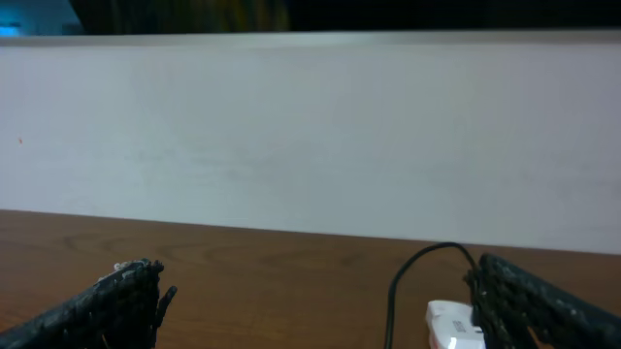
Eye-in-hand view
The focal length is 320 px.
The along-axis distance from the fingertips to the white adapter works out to 15 cm.
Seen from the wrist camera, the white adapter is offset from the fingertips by 15 cm to the right.
